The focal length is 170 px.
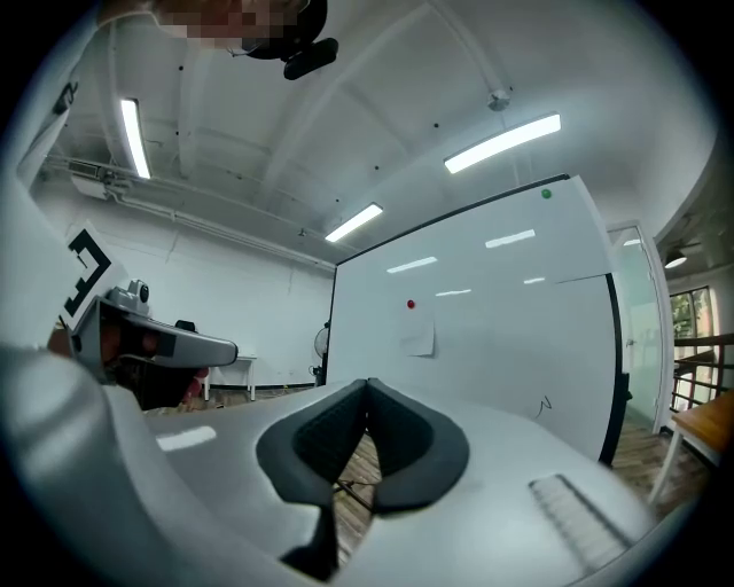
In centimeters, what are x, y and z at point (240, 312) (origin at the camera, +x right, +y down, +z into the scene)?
(-228.4, 38.6, 269.3)

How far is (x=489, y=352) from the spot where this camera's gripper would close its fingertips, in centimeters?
46.4

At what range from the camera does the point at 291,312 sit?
3.343 metres

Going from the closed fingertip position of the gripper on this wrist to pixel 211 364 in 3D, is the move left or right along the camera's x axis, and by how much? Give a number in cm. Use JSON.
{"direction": "left", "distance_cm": 12.5}

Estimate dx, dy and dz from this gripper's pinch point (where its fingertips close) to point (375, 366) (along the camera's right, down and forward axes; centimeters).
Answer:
(3.9, 25.7, 57.2)

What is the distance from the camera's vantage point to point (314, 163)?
233.7 cm

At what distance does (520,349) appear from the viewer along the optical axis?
0.347 meters

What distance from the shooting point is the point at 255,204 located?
3.062 metres

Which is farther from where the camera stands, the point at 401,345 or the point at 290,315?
the point at 290,315

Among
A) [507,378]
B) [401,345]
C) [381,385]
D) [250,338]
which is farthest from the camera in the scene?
[250,338]

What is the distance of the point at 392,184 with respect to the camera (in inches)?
102.90

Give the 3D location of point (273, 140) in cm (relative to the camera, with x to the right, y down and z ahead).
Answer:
(-138.1, -221.1, 187.9)

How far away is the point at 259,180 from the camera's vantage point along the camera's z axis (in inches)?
99.60

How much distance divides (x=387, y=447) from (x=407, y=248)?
0.700 m

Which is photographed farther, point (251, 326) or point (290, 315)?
point (290, 315)

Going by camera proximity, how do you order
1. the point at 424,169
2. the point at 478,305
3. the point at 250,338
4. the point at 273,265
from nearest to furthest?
the point at 478,305 < the point at 424,169 < the point at 250,338 < the point at 273,265

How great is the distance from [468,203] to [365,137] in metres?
2.004

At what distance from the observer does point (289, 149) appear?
206.6 centimetres

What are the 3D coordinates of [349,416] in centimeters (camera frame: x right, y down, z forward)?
(-1.0, 6.9, 8.3)

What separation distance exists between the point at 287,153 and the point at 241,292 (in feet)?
8.190

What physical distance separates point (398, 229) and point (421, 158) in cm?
156.7

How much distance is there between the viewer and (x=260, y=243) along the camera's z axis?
2913 mm

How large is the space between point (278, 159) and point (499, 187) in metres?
3.533

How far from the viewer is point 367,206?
85.75 inches

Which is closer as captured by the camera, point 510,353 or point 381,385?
point 381,385

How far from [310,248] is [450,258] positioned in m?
3.667

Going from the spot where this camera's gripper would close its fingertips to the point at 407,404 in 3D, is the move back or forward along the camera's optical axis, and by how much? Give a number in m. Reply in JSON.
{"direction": "back", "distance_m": 0.035}
